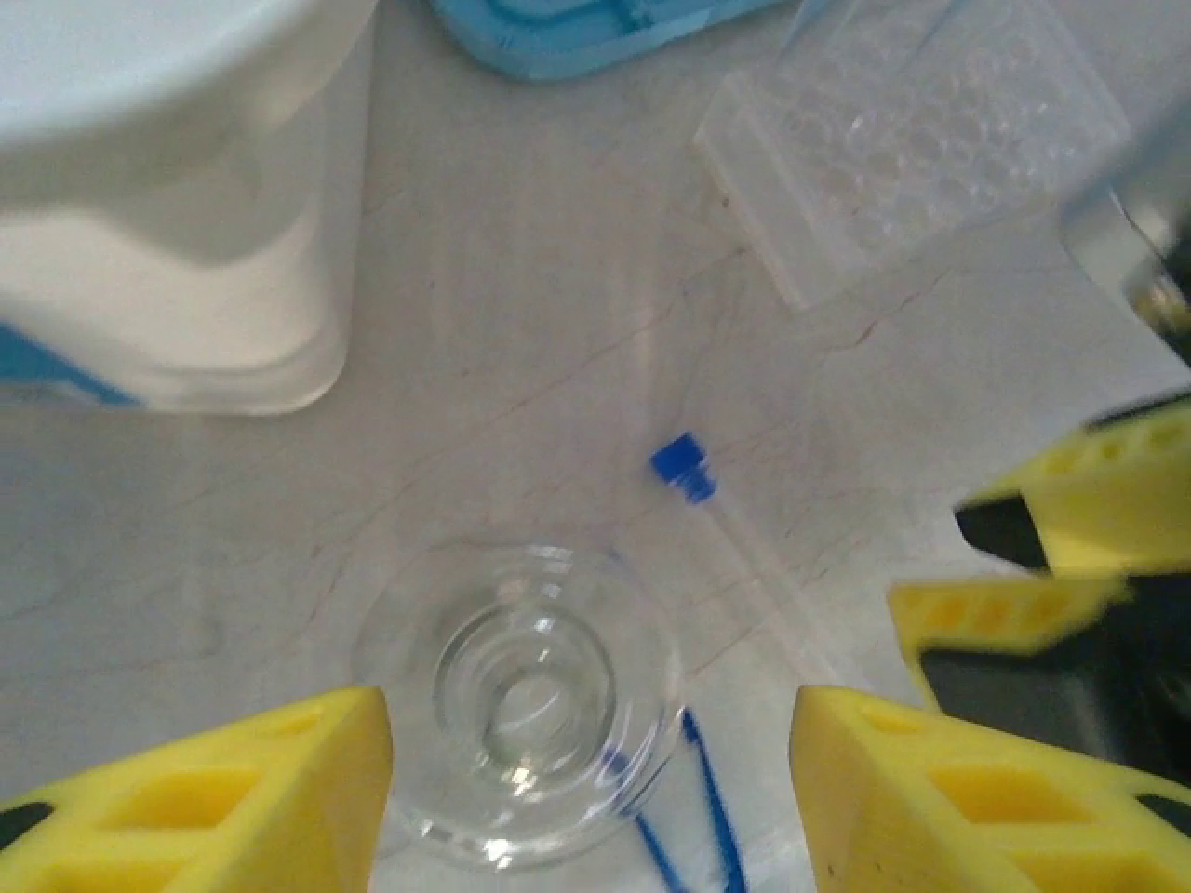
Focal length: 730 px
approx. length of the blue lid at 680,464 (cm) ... 2.1
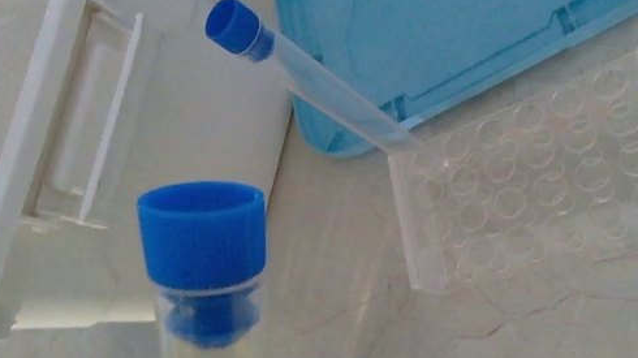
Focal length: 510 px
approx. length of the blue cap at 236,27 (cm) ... 2.3
